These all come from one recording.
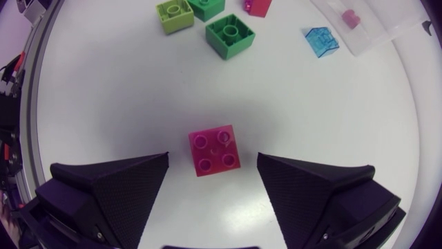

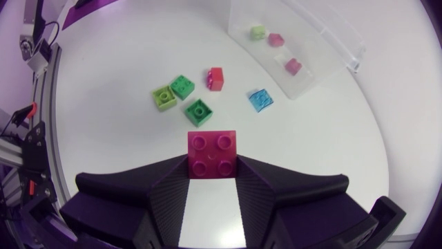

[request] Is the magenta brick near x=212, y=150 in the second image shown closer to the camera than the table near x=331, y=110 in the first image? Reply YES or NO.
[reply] YES.
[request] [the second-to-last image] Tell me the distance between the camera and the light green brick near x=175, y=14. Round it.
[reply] Approximately 5 inches.
